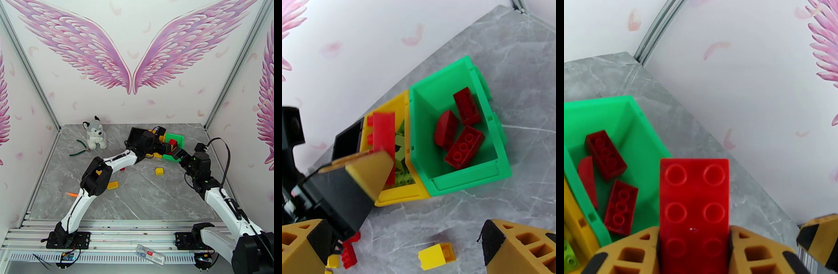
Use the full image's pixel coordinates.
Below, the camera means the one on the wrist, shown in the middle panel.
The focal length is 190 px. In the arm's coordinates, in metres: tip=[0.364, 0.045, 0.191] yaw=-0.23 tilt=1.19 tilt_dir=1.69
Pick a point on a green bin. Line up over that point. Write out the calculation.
Green bin: at (467, 178)
Where the gripper would land: (496, 232)
Offset right in the picture ~ -0.017 m
Offset up in the picture ~ 0.074 m
Picture right, in the arm's axes = (cos(yaw), sin(yaw)) = (cos(-0.23), sin(-0.23)) = (0.974, -0.228)
Picture up, in the arm's axes = (-sin(yaw), cos(yaw)) = (0.228, 0.974)
Move = offset right * picture right + offset up * picture up = -0.017 * (0.974, -0.228) + 0.074 * (0.228, 0.974) = (0.000, 0.076) m
New position = tip + move = (0.364, 0.045) + (0.000, 0.076) = (0.364, 0.121) m
Distance to move = sqrt(0.000**2 + 0.076**2) = 0.076 m
Lined up before moving (within 0.02 m)? 0.076 >= 0.02, so no
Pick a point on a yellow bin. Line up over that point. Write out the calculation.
Yellow bin: at (399, 193)
Where the gripper would land: (496, 232)
Offset right in the picture ~ -0.133 m
Offset up in the picture ~ 0.080 m
Picture right, in the arm's axes = (cos(yaw), sin(yaw)) = (cos(-0.23), sin(-0.23)) = (0.974, -0.228)
Picture up, in the arm's axes = (-sin(yaw), cos(yaw)) = (0.228, 0.974)
Move = offset right * picture right + offset up * picture up = -0.133 * (0.974, -0.228) + 0.080 * (0.228, 0.974) = (-0.111, 0.108) m
New position = tip + move = (0.364, 0.045) + (-0.111, 0.108) = (0.253, 0.153) m
Distance to move = sqrt((-0.111)**2 + 0.108**2) = 0.155 m
Lined up before moving (within 0.02 m)? 0.155 >= 0.02, so no
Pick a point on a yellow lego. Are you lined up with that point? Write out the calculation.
Yellow lego: at (438, 255)
Where the gripper would land: (496, 232)
Offset right in the picture ~ -0.075 m
Offset up in the picture ~ -0.023 m
Picture right, in the arm's axes = (cos(yaw), sin(yaw)) = (cos(-0.23), sin(-0.23)) = (0.974, -0.228)
Picture up, in the arm's axes = (-sin(yaw), cos(yaw)) = (0.228, 0.974)
Move = offset right * picture right + offset up * picture up = -0.075 * (0.974, -0.228) + (-0.023) * (0.228, 0.974) = (-0.078, -0.005) m
New position = tip + move = (0.364, 0.045) + (-0.078, -0.005) = (0.286, 0.040) m
Distance to move = sqrt((-0.078)**2 + (-0.005)**2) = 0.078 m
Lined up (within 0.02 m)? 0.078 >= 0.02, so no
